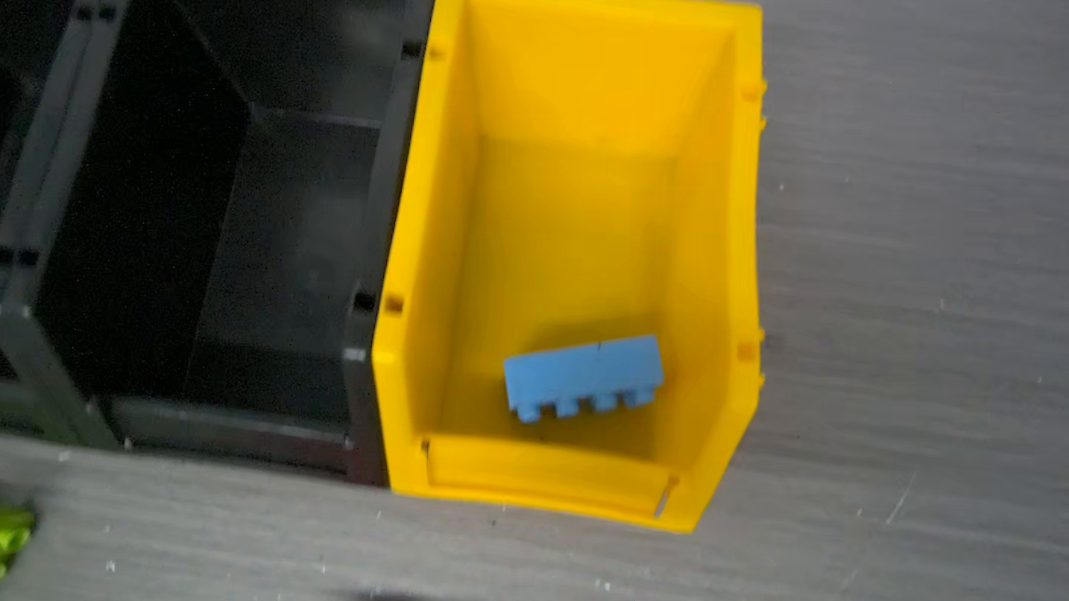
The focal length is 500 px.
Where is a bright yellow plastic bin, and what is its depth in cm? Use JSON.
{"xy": [575, 226], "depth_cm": 24.9}
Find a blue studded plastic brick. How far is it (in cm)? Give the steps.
Position in the image: (610, 371)
Endpoints: (507, 391), (662, 368)
Apparent size = √((662 - 507)² + (391 - 368)²) = 157 px
Real size ≈ 6.3 cm
Depth = focal length · real size / apparent size = 500 · 6.3 / 157 = 20.1 cm
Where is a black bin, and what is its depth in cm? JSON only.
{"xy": [207, 241], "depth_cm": 23.8}
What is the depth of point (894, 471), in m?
0.230
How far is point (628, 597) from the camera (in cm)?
21.7
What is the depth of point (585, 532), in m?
0.223
